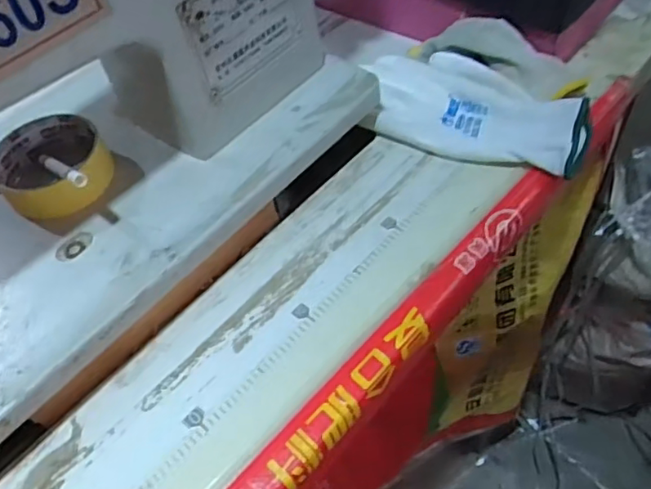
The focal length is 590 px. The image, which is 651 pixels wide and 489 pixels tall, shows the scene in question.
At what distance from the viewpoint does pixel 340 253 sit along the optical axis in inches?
17.61

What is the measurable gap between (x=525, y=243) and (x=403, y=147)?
0.182 meters

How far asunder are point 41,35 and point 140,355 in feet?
0.703

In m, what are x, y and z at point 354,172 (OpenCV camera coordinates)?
(0.024, -0.061, 0.497)

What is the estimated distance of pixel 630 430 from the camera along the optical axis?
1.078 m

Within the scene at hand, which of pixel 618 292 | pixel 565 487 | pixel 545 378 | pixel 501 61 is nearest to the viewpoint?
pixel 501 61

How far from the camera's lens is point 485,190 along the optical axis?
467 mm

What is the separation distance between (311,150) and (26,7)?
20.8cm

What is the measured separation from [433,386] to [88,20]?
0.526 m

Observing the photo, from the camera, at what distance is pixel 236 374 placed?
15.57 inches

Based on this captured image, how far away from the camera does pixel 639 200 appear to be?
0.668 m

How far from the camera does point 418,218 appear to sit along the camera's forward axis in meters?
0.459

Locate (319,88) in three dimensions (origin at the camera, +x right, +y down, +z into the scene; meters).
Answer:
(-0.005, -0.127, 0.480)

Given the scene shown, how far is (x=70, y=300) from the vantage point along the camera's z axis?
0.380 metres

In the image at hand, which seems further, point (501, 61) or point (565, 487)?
point (565, 487)

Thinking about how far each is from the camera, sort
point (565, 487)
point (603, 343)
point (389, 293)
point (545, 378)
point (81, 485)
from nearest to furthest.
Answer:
point (81, 485)
point (389, 293)
point (603, 343)
point (545, 378)
point (565, 487)

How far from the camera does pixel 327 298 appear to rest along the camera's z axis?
423 mm

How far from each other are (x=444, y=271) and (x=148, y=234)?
210 mm

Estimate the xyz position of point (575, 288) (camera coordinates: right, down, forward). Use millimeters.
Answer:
(314, 55, 742)

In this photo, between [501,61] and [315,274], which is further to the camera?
[501,61]

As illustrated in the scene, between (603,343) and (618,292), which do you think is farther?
(603,343)

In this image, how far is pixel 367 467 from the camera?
75.3 centimetres
